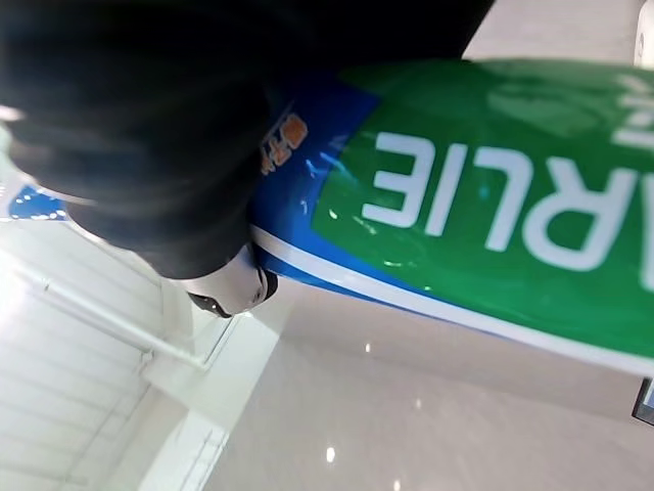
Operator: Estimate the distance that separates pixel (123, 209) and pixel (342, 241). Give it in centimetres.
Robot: approximately 5.6 centimeters
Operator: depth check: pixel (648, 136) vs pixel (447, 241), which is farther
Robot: pixel (447, 241)
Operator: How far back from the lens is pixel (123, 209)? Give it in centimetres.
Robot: approximately 7.4 centimeters
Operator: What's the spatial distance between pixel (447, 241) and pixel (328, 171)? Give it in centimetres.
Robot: approximately 4.1 centimeters
